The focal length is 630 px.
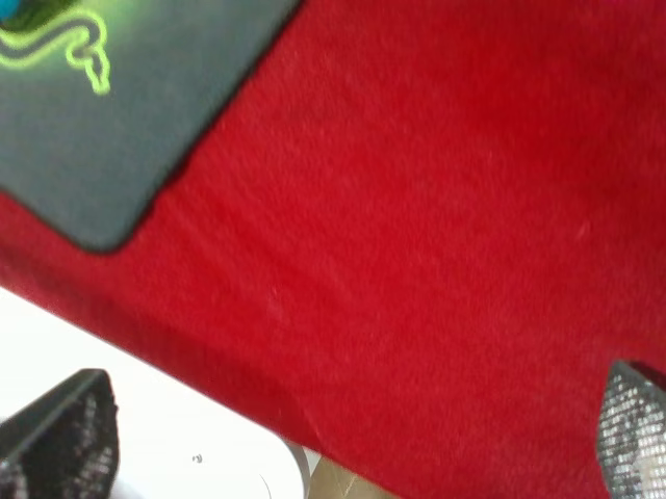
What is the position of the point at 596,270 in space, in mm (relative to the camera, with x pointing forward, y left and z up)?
(336, -138, -11)

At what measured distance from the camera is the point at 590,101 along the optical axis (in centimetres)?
33.7

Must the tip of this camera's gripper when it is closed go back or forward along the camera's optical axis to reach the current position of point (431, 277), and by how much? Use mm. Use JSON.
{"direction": "forward", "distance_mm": 225}

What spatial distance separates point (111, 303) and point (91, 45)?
0.477 feet

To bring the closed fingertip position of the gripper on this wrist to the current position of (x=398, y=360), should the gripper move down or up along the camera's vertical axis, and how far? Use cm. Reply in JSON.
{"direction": "down", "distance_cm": 3.0}

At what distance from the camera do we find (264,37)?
351 millimetres

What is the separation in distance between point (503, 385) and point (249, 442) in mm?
140

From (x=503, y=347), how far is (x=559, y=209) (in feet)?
0.261

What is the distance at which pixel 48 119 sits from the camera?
14.23 inches

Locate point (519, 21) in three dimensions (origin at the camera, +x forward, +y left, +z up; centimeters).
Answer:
(34.0, -9.8, 12.2)

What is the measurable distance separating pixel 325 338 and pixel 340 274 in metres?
0.036

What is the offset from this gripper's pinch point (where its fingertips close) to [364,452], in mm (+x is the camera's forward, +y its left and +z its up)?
(227, -14, -81)

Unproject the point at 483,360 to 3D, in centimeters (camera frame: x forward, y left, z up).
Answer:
(34.2, -8.0, -5.9)

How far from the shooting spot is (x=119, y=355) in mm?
349

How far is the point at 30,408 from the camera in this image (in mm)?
103

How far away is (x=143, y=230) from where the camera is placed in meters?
0.357

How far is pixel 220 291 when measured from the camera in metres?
0.355

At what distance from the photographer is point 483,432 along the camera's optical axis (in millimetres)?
342

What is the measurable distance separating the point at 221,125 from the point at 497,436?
8.94 inches

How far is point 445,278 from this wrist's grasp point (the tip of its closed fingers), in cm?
23.2

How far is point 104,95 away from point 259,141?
3.59 inches

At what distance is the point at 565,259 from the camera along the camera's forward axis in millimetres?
338
